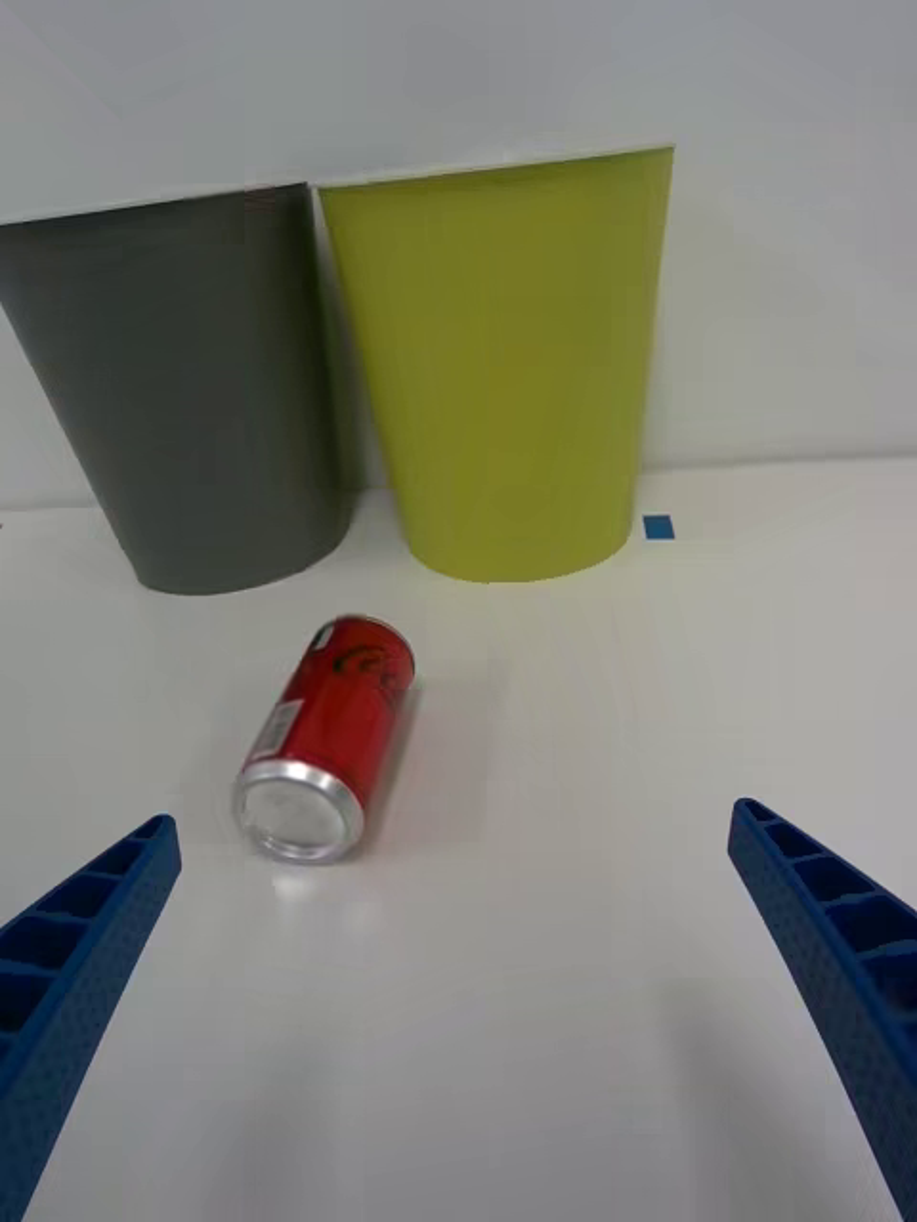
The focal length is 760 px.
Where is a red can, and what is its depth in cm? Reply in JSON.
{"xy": [329, 760], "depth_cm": 27.8}
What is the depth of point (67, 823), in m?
0.33
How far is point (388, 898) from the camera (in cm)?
28.0
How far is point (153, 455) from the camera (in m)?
0.44
